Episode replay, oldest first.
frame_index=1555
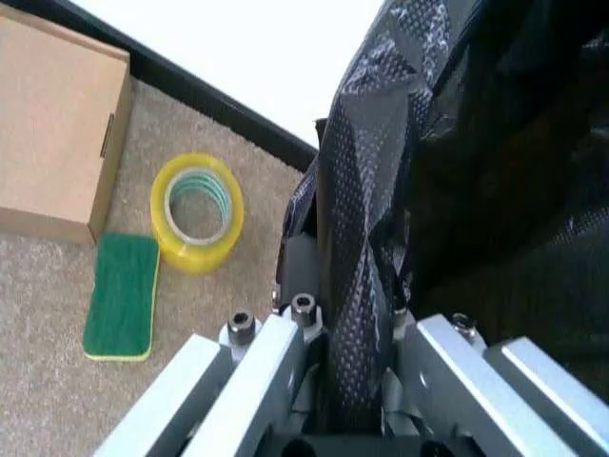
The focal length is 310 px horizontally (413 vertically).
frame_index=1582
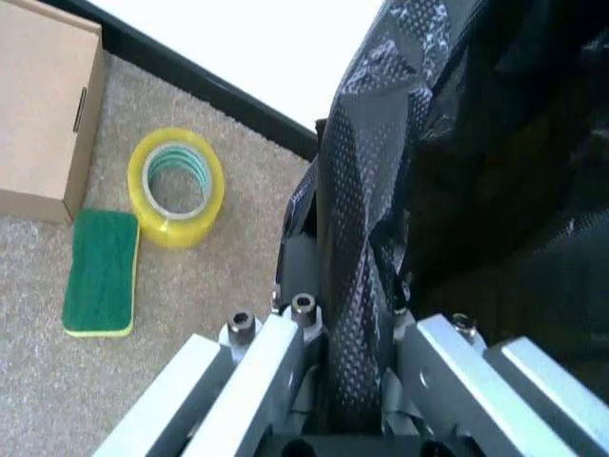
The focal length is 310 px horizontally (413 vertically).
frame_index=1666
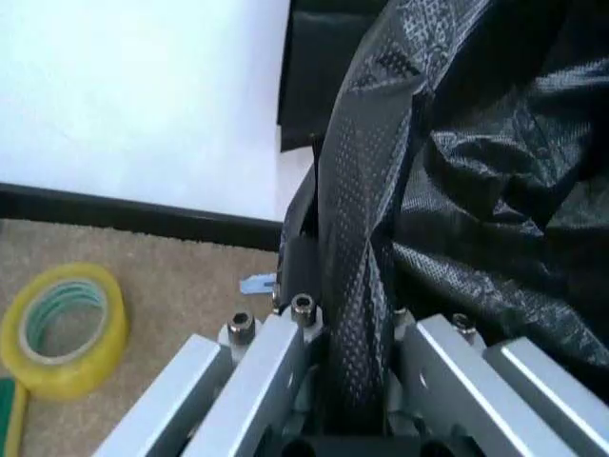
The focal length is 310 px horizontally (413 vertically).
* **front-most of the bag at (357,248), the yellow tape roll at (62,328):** bag
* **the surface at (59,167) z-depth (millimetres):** 413
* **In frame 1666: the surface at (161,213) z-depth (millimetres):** 473
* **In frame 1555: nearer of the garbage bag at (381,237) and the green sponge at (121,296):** garbage bag
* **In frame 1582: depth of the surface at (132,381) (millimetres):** 363
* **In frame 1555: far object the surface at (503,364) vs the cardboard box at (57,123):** cardboard box at (57,123)
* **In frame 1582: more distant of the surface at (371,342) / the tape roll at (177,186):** tape roll at (177,186)
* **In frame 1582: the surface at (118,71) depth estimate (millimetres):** 457
